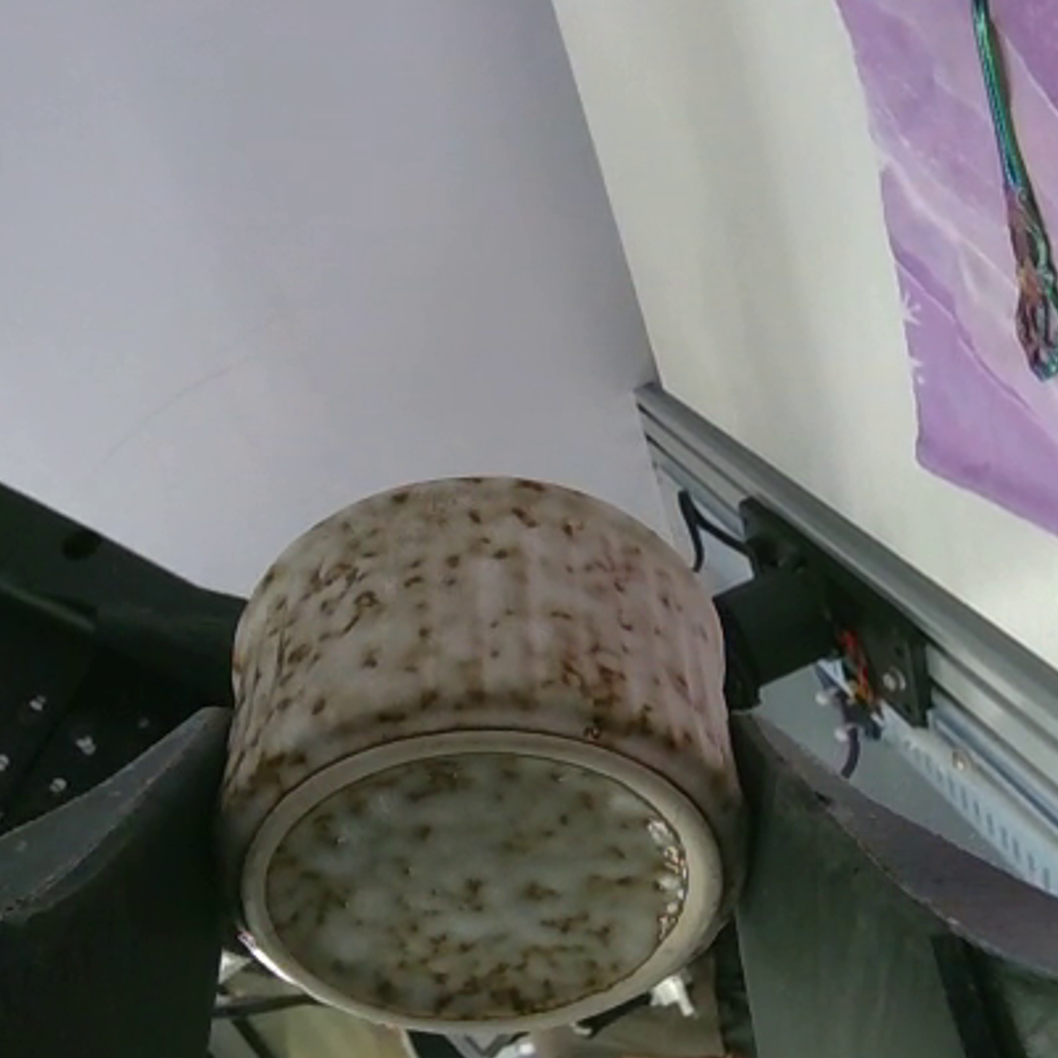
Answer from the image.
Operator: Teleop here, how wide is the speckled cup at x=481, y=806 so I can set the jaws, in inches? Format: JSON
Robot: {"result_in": 2}
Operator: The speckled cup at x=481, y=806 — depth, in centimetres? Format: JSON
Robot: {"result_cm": 12}
